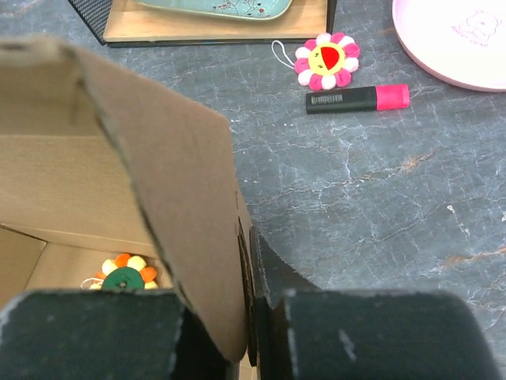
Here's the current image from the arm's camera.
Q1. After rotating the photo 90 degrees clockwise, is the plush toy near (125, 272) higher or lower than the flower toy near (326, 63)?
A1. Higher

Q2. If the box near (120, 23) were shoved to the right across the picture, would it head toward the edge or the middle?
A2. The middle

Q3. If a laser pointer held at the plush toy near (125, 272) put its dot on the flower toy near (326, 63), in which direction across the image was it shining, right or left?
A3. Right

